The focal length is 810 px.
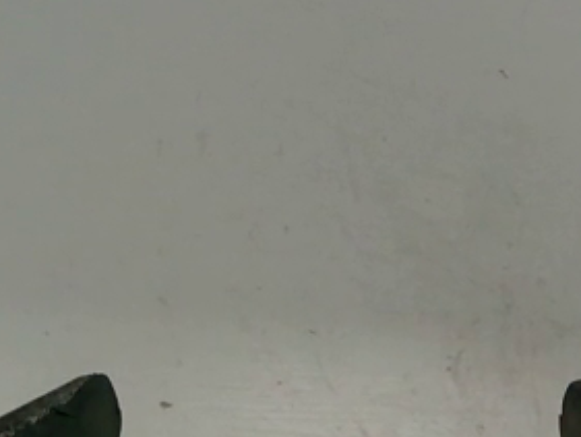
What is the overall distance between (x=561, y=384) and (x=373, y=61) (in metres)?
0.31

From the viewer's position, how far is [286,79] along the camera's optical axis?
2.164 ft

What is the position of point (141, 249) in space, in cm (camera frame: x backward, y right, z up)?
(-55.4, -9.8, -2.2)

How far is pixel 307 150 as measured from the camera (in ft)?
2.04

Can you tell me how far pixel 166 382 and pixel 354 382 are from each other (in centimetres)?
11.9

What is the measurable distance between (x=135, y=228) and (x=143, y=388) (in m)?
0.12

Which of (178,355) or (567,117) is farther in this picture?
(567,117)

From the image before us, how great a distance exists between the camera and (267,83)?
654 mm

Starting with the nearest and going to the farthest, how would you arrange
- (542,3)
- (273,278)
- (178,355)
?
(178,355)
(273,278)
(542,3)

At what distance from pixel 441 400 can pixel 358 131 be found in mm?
227

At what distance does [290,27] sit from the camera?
0.69 metres

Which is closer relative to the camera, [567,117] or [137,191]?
[137,191]

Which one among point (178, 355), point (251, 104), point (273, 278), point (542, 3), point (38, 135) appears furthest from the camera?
point (542, 3)

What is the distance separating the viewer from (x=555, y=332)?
1.840 feet

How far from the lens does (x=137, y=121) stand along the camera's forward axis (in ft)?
2.02

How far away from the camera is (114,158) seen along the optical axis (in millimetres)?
593

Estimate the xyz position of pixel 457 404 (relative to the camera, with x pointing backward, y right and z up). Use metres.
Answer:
(-0.518, 0.110, -0.122)

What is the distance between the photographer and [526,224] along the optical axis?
61.2 cm

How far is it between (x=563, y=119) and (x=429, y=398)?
0.970 ft

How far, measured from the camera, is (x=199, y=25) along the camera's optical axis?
2.226 ft

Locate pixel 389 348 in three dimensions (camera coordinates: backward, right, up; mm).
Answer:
(-536, 67, -87)

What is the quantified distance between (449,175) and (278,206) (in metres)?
0.14

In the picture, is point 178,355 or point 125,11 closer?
point 178,355
